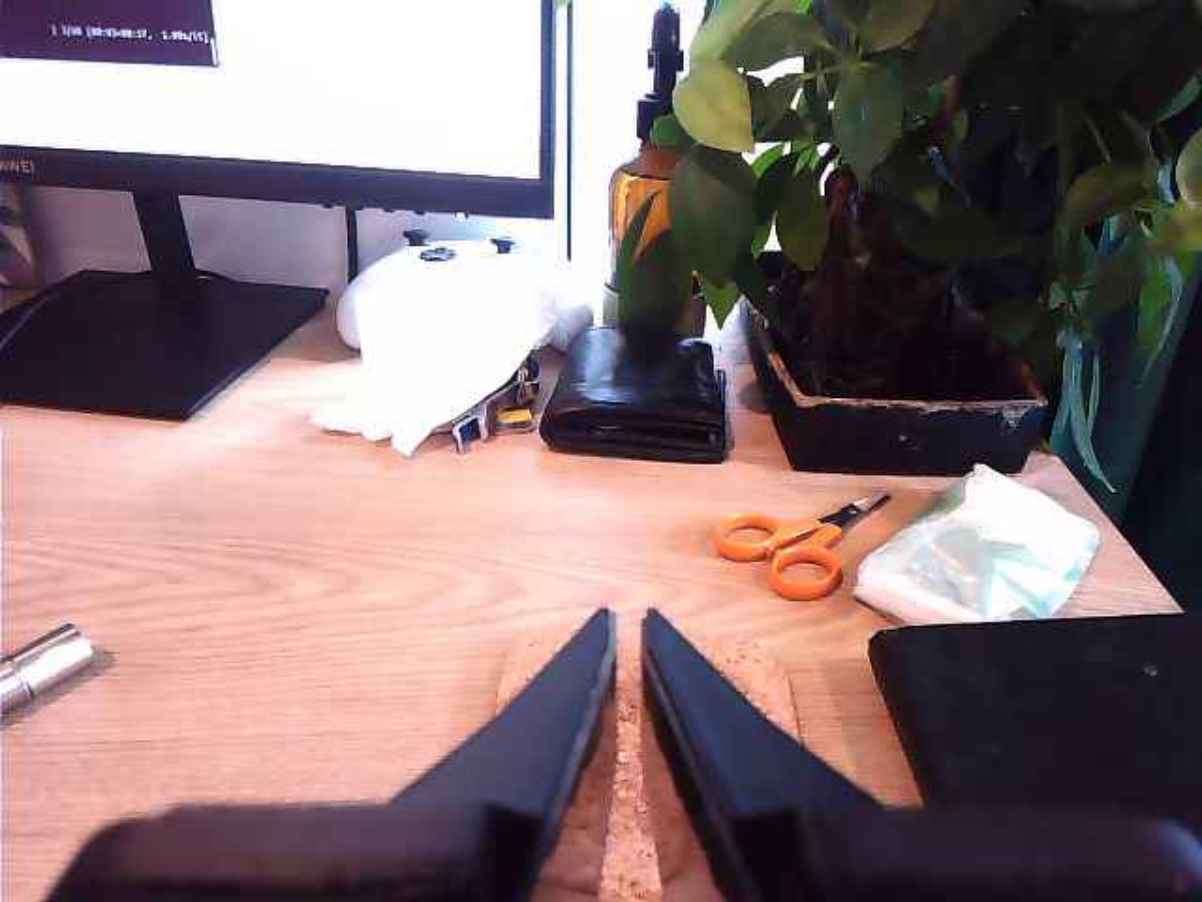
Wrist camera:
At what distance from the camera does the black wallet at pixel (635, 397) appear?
42.4 cm

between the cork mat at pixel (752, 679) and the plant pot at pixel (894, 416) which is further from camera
the plant pot

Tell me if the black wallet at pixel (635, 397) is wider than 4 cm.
yes

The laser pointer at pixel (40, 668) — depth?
28.2 cm

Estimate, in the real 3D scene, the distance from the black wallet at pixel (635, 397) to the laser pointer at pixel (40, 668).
26.4 cm

